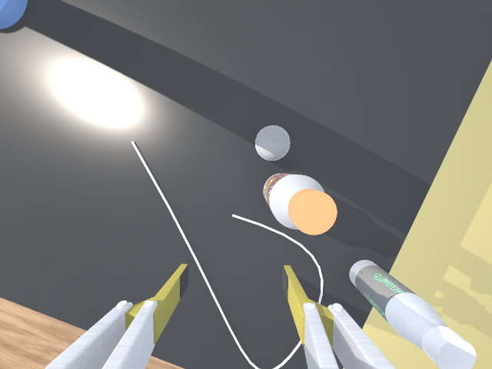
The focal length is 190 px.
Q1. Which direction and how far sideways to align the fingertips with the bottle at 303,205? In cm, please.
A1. right 4.7cm

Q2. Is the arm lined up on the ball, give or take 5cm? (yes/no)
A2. no

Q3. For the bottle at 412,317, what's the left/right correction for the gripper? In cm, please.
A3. right 16.1cm

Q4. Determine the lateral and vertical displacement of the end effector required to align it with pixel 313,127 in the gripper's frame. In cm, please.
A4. right 9.8cm, up 14.5cm

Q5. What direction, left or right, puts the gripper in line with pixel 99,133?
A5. left

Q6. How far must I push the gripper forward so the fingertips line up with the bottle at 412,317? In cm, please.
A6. 1.4cm

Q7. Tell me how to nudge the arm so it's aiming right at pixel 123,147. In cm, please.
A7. left 16.2cm, up 12.0cm

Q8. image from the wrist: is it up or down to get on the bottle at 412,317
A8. down

